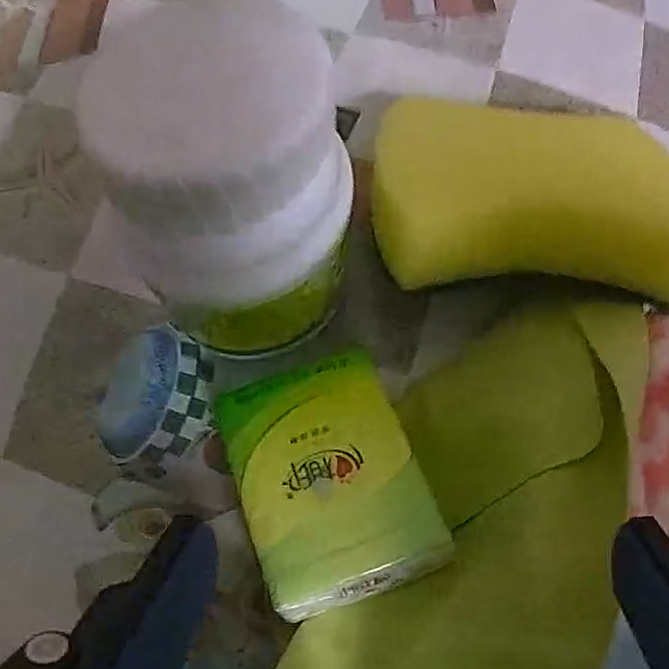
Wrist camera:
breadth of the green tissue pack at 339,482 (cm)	4.6
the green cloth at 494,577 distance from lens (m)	0.137
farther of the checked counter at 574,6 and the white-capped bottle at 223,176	checked counter
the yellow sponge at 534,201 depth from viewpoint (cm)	16.1
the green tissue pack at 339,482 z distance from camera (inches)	5.9
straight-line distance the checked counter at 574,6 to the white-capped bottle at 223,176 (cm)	22.8
